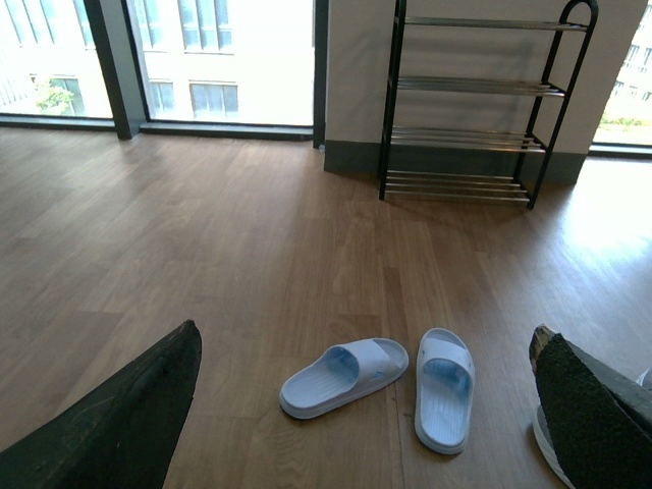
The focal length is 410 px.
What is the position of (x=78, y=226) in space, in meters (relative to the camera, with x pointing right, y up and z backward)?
(-0.699, 0.065, -1.144)

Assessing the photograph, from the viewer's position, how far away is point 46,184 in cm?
140.2

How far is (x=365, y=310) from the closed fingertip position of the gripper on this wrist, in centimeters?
76.2

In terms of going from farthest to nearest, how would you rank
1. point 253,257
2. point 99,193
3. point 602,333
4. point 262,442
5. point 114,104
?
point 114,104
point 99,193
point 253,257
point 602,333
point 262,442

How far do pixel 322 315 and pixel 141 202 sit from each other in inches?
30.99

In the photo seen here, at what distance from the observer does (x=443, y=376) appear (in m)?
0.68

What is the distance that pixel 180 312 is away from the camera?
83.1 cm

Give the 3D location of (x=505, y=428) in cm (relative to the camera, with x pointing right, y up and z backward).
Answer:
(28.6, -28.3, -63.8)

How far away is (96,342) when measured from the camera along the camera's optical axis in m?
0.75

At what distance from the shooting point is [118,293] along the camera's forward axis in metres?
0.88

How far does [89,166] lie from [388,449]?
1.53 meters

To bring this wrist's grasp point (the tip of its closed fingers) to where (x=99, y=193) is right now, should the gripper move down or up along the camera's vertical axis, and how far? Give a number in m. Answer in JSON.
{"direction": "up", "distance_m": 0.210}

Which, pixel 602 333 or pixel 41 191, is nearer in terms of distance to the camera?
pixel 602 333

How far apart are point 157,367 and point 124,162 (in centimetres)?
174.2

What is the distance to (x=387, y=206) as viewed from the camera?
127.4cm

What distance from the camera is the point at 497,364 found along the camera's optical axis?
74.0 centimetres

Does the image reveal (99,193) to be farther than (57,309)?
Yes

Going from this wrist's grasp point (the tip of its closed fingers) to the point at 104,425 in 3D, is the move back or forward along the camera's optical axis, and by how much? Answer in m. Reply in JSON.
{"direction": "back", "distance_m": 0.036}

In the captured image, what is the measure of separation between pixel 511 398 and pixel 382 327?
25.8cm

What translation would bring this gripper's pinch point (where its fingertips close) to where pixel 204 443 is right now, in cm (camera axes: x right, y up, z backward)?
(-19.0, -26.8, -50.1)

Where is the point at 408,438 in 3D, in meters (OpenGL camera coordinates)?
(0.127, -0.290, -0.620)

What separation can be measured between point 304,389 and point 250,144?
1.38 metres

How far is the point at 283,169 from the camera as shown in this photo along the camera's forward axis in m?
1.55

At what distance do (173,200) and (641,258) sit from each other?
1342 millimetres

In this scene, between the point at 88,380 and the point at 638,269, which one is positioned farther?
the point at 638,269

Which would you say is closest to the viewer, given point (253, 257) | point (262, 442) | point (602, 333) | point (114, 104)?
point (262, 442)

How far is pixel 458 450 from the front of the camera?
0.59 m
